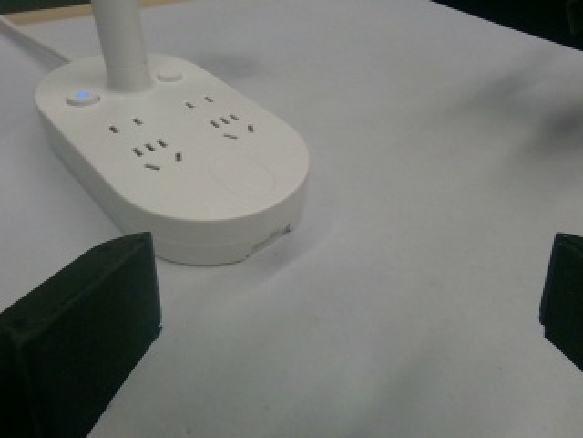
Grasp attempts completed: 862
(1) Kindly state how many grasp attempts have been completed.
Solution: A total of 862 grasp attempts have been completed.
(2) distance from camera to the blue-lit button at (79, 93)? Reply in plain English.
Solution: Somewhere near 22.4 cm.
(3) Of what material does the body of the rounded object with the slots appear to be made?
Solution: Plastic
(4) How far is point (332, 103) from me, looking through this camera? Reply in plain English.
Solution: 30.8 cm.
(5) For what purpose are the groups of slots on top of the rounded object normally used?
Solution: Plugging in electrical devices
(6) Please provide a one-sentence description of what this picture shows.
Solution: A white, rounded power socket base with an upright post and a blue-lit button rests on a pale surface, with two dark gripper fingers visible at the lower edges of the view.
(7) Say whether the stem at (121, 42) is located less than 37 cm from the camera that shot this.
Solution: yes
